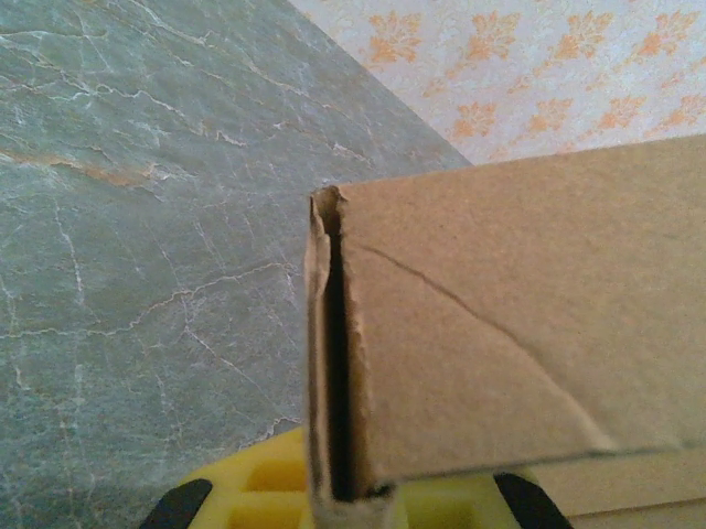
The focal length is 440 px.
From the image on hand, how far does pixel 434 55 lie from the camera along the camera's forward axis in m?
0.405

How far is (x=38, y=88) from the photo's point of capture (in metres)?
0.135

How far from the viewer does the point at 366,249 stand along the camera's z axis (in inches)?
2.70

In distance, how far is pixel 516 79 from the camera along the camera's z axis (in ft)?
1.462

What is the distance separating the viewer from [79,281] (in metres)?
0.116

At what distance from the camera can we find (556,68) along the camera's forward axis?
0.443 metres

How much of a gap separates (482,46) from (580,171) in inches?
15.38

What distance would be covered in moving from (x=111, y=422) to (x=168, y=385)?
1.8 cm

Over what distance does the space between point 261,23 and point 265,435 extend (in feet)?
0.851

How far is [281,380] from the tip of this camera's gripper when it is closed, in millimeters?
62

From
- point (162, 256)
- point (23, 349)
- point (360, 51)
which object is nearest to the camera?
point (23, 349)

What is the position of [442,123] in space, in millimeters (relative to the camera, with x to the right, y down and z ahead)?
(105, -156, 476)

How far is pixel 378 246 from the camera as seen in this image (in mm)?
69

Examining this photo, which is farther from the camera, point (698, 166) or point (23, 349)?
point (23, 349)

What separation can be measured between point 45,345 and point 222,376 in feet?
0.158

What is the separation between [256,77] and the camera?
9.52 inches

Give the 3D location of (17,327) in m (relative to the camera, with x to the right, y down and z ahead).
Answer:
(-0.077, 0.015, 0.100)

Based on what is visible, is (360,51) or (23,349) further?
(360,51)

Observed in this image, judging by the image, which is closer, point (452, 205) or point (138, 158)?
point (452, 205)

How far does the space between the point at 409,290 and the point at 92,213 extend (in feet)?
0.356

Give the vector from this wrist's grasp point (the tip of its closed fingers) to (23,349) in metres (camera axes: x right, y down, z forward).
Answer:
(-0.076, -0.015, 0.005)

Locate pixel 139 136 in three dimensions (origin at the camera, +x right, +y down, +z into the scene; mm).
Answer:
(-76, -47, 157)

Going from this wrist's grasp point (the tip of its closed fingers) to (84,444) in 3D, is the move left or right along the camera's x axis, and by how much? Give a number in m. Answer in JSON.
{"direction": "left", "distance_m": 0.062}

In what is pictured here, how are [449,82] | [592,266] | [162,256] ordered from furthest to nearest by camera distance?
1. [449,82]
2. [162,256]
3. [592,266]

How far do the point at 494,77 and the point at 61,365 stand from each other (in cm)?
45.4

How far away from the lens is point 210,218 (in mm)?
163

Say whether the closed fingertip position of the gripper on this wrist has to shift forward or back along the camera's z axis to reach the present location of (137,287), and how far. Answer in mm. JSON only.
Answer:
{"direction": "forward", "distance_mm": 34}
